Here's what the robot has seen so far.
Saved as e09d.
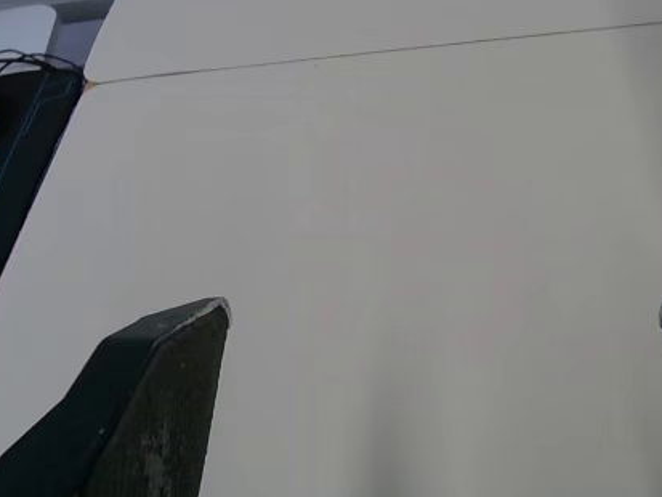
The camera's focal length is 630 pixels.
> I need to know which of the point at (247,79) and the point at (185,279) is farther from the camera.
the point at (247,79)
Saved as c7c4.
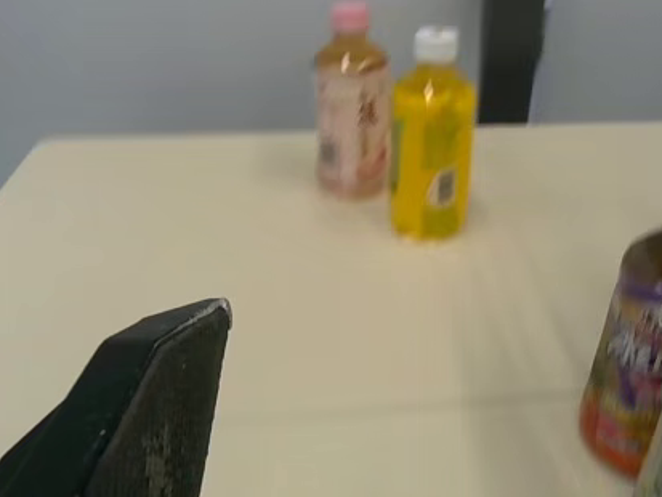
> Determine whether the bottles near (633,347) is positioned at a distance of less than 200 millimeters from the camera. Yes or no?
no
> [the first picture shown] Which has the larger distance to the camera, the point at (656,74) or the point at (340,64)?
the point at (340,64)
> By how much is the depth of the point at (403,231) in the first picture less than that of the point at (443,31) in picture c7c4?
181 millimeters
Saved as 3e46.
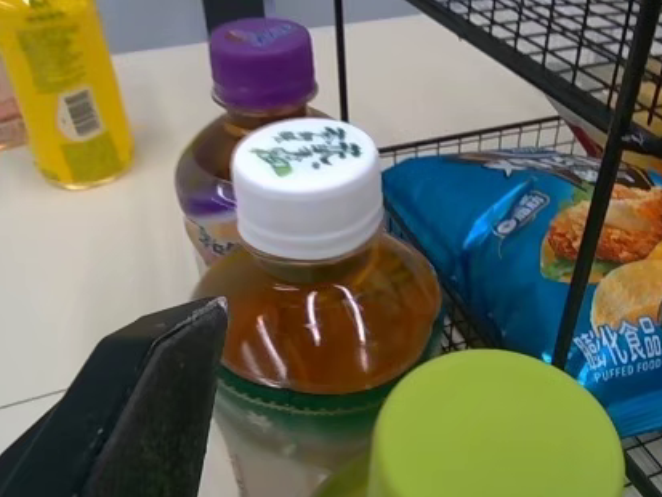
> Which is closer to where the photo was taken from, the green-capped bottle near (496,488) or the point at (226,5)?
the green-capped bottle near (496,488)
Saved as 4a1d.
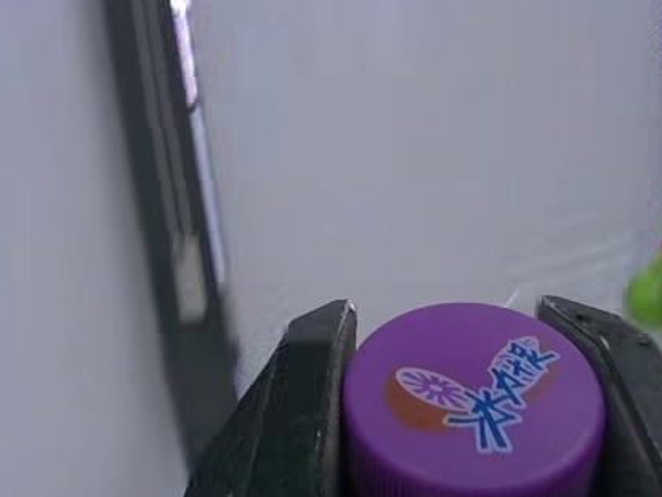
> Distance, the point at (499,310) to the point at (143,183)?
~575 millimeters
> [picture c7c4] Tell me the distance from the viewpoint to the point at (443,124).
~428 millimeters
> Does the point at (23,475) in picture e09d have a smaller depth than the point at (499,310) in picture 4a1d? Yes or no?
yes
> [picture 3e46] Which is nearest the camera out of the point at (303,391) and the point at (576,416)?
the point at (576,416)
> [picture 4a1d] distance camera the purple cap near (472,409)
~67 millimeters
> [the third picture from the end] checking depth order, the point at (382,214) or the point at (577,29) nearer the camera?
the point at (382,214)
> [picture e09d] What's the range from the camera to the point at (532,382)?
~190 millimeters
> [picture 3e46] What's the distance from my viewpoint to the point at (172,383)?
~79 millimeters
